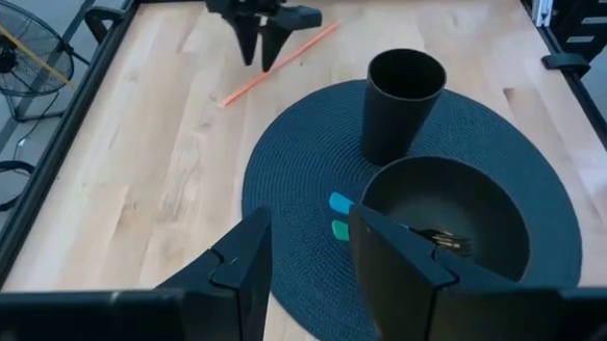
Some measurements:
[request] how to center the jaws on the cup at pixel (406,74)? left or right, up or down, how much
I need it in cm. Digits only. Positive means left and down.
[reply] [-13, -1]
